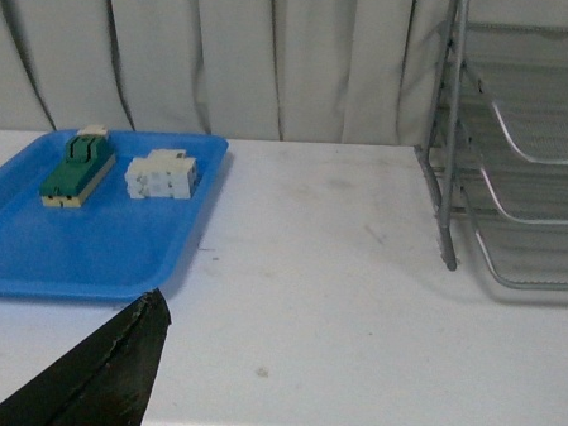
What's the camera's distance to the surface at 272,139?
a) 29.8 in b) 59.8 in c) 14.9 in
a
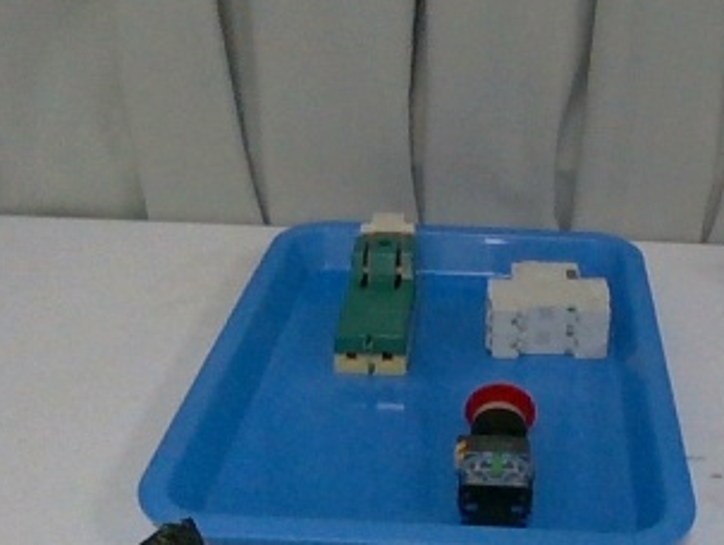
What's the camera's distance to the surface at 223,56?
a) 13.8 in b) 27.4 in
b
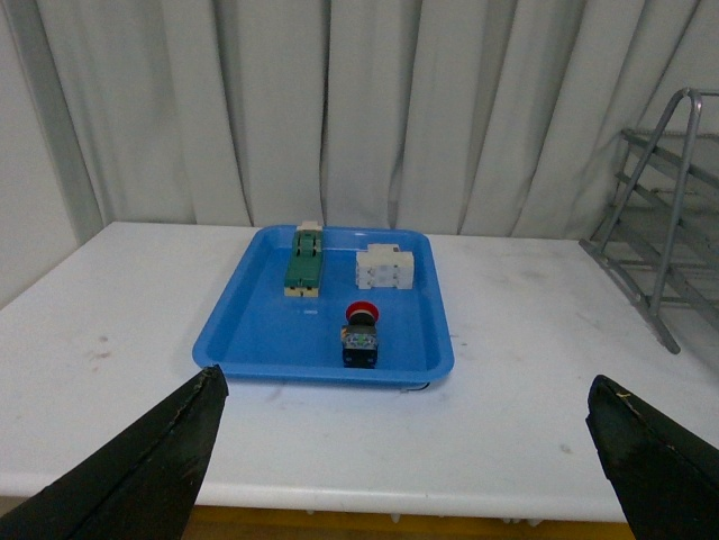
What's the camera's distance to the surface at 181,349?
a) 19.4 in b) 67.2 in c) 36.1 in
a
